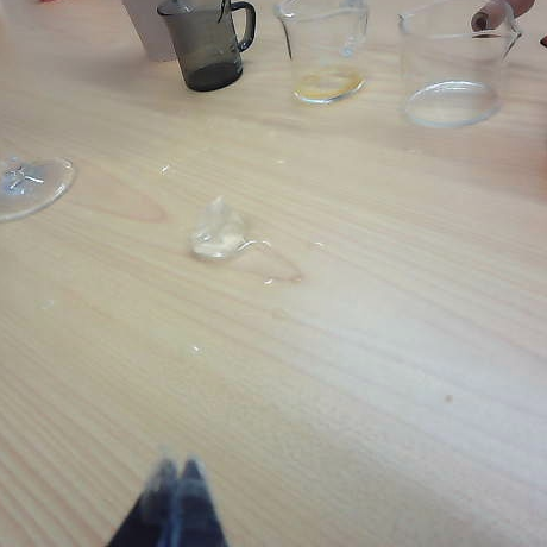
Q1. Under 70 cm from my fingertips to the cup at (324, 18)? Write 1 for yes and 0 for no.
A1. 1

